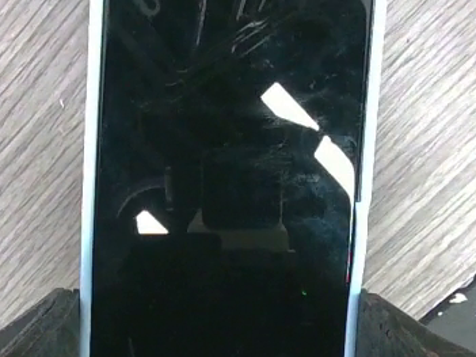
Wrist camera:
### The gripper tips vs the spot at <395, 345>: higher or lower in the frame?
higher

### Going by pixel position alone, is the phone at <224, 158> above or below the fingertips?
above

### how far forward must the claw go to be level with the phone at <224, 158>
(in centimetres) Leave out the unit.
2.3

